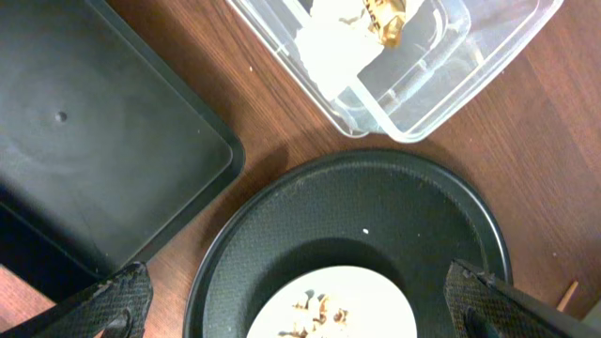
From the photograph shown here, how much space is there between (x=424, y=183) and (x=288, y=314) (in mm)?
200

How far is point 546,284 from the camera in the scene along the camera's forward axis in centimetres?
39.4

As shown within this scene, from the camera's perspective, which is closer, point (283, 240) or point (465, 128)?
point (283, 240)

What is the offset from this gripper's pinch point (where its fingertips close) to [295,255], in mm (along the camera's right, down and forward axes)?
(-5, 53, 215)

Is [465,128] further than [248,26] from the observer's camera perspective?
Yes

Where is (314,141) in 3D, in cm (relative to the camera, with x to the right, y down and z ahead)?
(1.3, -2.9, 30.5)

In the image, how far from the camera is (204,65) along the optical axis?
276 mm

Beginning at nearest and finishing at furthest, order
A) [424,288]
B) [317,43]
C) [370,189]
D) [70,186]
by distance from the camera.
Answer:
[317,43]
[70,186]
[370,189]
[424,288]

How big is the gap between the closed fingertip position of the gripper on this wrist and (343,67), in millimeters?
147

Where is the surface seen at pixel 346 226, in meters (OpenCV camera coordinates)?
(0.048, 0.059, 0.320)

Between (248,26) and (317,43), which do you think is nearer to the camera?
(317,43)

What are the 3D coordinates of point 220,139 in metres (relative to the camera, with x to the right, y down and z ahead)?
(-0.075, -0.028, 0.282)

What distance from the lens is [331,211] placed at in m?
0.31

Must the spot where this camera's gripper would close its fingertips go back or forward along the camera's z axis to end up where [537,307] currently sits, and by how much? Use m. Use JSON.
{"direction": "back", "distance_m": 0.031}

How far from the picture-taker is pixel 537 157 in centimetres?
37.2

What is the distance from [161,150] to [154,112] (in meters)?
0.03

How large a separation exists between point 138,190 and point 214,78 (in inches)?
4.79

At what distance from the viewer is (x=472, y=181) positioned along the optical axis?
353 millimetres

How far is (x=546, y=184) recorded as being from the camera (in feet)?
1.24

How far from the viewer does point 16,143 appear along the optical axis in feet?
0.81

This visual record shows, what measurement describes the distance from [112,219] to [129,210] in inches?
0.63

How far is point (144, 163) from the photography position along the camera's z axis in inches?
10.65

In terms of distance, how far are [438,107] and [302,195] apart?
14.7 centimetres

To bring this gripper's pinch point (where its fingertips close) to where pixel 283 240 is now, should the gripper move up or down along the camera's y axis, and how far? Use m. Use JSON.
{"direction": "down", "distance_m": 0.037}

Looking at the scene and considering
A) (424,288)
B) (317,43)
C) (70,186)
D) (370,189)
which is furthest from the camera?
(424,288)

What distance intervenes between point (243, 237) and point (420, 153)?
0.21 meters

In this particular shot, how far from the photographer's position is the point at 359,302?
324 mm
